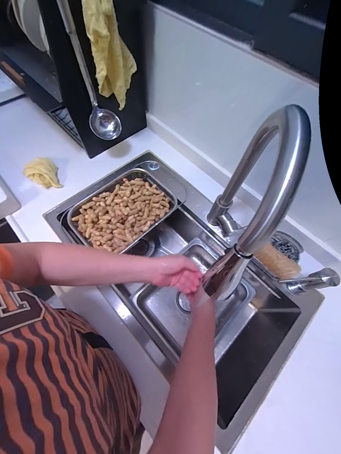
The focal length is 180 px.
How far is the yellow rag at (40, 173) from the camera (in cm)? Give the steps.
Endpoints: (25, 164), (62, 187)
Physical size ≈ 13.2 cm
Apparent size = √((62 − 25)² + (187 − 164)²) = 44 px
Depth = focal length × physical size / apparent size = 180 × 13.2 / 44 = 54.0 cm
